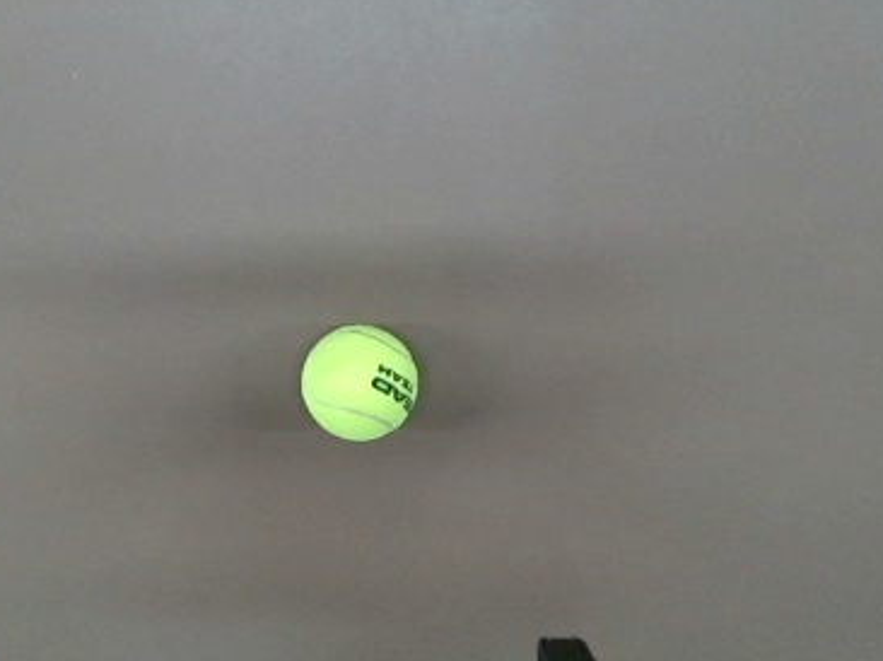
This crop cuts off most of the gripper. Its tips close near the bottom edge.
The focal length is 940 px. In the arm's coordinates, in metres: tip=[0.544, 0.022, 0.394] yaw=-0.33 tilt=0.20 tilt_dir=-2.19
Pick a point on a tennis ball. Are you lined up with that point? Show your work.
Tennis ball: pixel (360, 372)
Going straight down, the gripper lands at: (340, 238)
Error right in the picture: about 0.011 m
Error up in the picture: about -0.057 m
Picture right, in the arm's axes = (cos(yaw), sin(yaw)) = (cos(-0.33), sin(-0.33)) = (0.946, -0.324)
Picture up, in the arm's axes = (-sin(yaw), cos(yaw)) = (0.324, 0.946)
Move = error right * picture right + error up * picture up = 0.011 * (0.946, -0.324) + (-0.057) * (0.324, 0.946) = (-0.008, -0.057) m
Target = tip + move = (0.544, 0.022) + (-0.008, -0.057) = (0.536, -0.035) m
Length of the move = sqrt((-0.008)^2 + (-0.057)^2) = 0.058 m
Lined up (within 0.02 m)? 0.058 >= 0.02, so no
